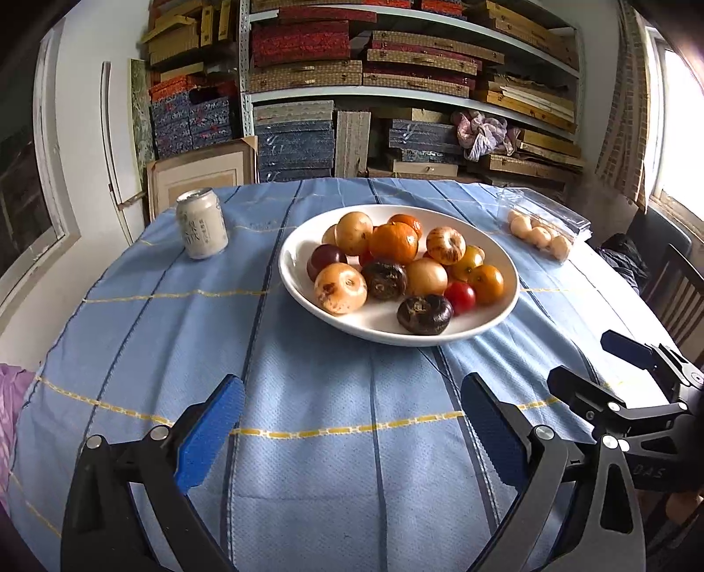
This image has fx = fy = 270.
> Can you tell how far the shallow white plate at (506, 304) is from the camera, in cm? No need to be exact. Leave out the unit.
22
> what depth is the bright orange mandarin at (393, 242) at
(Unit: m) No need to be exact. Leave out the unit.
0.24
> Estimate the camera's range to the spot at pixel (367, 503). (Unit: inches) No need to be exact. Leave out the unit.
5
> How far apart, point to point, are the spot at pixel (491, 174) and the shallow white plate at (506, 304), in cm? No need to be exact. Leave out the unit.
131
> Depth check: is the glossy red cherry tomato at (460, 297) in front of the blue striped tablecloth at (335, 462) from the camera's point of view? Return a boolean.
False
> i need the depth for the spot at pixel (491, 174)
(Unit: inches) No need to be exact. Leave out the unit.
47
